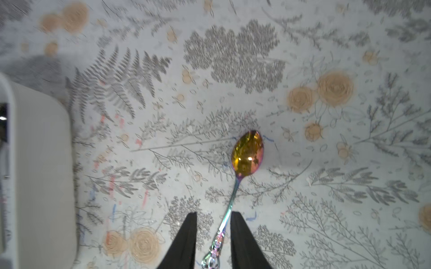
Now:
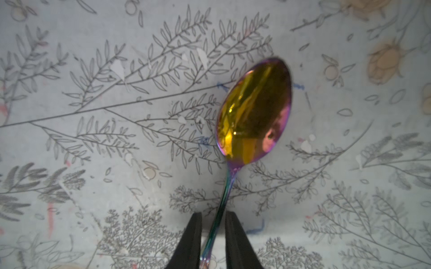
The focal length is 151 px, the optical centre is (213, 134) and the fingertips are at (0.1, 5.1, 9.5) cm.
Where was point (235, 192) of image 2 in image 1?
[240, 192]
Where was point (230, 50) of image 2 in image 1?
[238, 123]
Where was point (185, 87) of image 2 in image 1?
[218, 138]
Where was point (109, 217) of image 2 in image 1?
[173, 200]
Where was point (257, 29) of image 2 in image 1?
[250, 115]
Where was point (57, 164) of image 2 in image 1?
[155, 169]
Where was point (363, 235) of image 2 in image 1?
[319, 231]
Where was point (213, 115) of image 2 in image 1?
[230, 151]
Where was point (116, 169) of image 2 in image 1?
[181, 174]
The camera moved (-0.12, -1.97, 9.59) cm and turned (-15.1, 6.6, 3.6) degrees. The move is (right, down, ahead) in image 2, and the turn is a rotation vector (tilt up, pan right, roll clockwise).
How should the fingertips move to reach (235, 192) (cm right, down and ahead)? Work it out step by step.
Match in image 1: (240, 192)
Lens distortion: small
With the camera's turn undone = (240, 192) rotated by (15.1, -6.6, -3.6) degrees = (223, 148)
Parallax in y = 148 - 192 = -44 px
Pixels from centre = 148 - 134 = 14 px
Depth = (focal length · move down - pixels from centre · move ahead) / parallax = (151 · (-1.97) - 14 · 9.59) / (-44) = (-297.47 - 134.26) / (-44) = -431.73 / (-44) = 9.8 cm
Right of the camera ≈ 1.5 cm
Down from the camera ≈ 3.5 cm
From the fingertips = (right, down, depth) - fingertips = (1.5, 3.5, 9.8) - (0.1, 5.1, 9.5) = (1.4, -1.6, 0.3) cm
If I closed now, would that point be between the fingertips? maybe
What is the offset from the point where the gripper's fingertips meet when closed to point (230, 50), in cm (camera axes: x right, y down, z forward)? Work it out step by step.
Match in image 1: (238, 123)
Lens distortion: small, but non-square pixels can throw off triangulation
Depth ≈ 8.0 cm
Right of the camera ≈ 0.9 cm
Down from the camera ≈ -4.2 cm
From the fingertips = (right, down, depth) - fingertips = (0.9, -4.2, 8.0) - (0.1, 5.1, 9.5) = (0.8, -9.3, -1.5) cm
If I closed now, would that point be between the fingertips? no
